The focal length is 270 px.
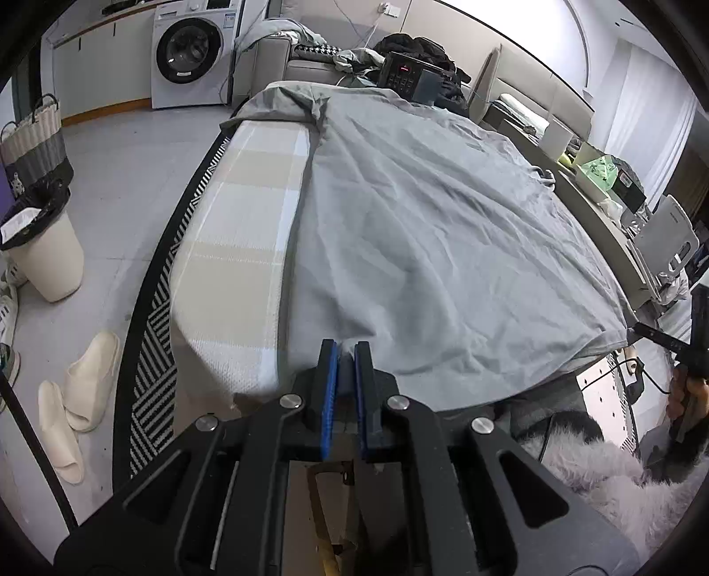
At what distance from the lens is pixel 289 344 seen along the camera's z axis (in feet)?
0.477

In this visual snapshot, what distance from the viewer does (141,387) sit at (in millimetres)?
450

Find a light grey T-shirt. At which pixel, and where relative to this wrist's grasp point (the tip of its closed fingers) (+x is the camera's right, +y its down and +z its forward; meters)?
(434,231), offset (0.080, -0.077, 0.102)

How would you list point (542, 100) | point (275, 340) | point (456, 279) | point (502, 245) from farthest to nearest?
point (542, 100)
point (502, 245)
point (456, 279)
point (275, 340)

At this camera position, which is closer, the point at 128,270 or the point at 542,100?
the point at 128,270

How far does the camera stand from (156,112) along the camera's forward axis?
138.9 cm

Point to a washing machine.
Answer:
[191,53]

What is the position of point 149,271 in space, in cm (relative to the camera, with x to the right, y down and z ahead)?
(-57.7, -1.8, 65.1)

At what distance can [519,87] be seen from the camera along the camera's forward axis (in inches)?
74.80

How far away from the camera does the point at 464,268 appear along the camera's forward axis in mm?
212

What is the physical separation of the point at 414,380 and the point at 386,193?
173 mm

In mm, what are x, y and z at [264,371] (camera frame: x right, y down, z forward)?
(-43, 50, 135)

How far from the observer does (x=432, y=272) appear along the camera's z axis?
0.187 meters

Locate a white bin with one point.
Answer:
[49,253]

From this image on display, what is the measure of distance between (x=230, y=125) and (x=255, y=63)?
1404 mm

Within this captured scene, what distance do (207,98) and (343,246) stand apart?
205.9 centimetres

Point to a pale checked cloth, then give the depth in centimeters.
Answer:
(239, 248), 18.2 centimeters

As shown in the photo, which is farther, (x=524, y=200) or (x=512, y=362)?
(x=524, y=200)

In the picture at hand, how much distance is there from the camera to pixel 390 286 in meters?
0.177

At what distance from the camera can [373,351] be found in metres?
0.146

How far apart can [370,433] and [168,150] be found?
5.136 ft
